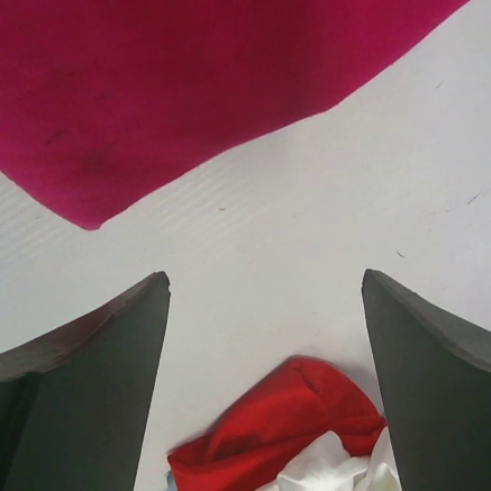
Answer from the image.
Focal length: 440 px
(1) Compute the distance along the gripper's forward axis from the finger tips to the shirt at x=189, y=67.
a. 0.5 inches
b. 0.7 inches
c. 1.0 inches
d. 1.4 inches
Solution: d.
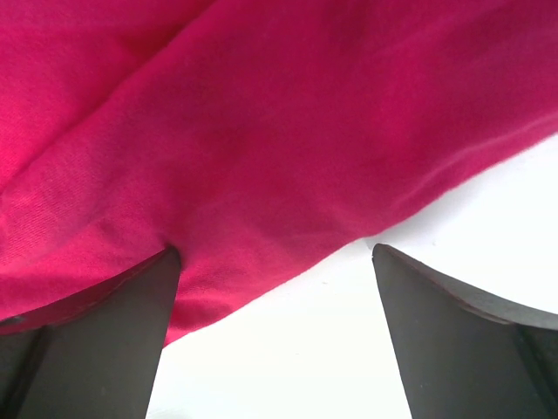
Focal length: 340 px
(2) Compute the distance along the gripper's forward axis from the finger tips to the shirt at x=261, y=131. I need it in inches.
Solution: 0.7 inches
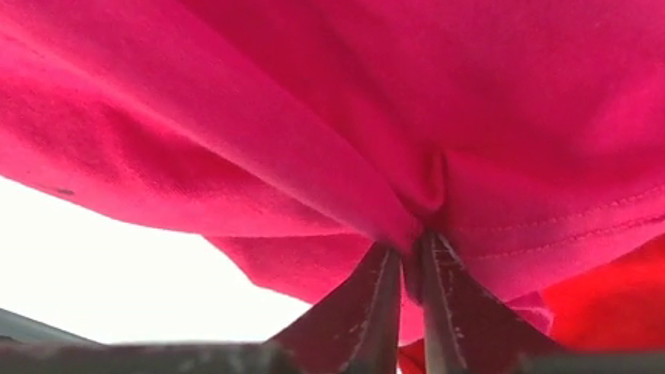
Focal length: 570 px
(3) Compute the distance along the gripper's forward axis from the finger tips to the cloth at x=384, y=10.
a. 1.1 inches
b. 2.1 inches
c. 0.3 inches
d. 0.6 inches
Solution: a.
